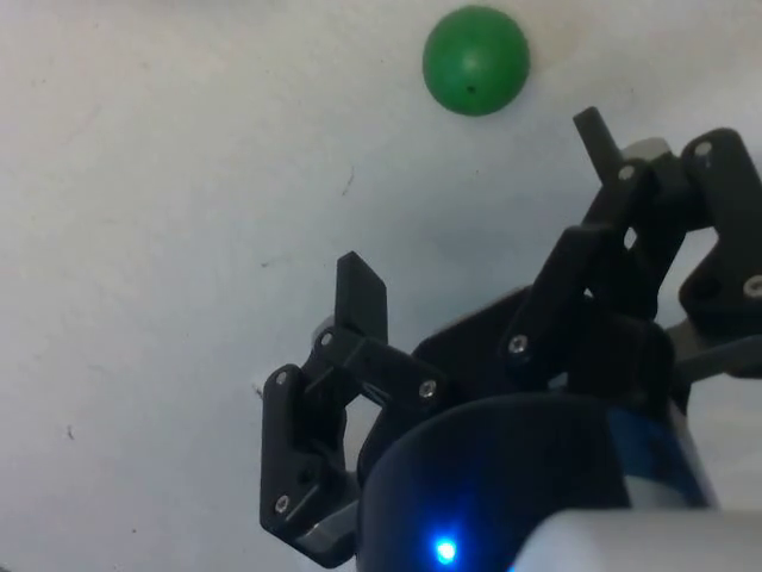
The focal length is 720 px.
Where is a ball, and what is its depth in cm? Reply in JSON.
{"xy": [475, 60], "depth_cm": 28.8}
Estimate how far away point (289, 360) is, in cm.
46.3
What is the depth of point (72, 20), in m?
0.326
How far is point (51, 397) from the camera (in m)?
0.502
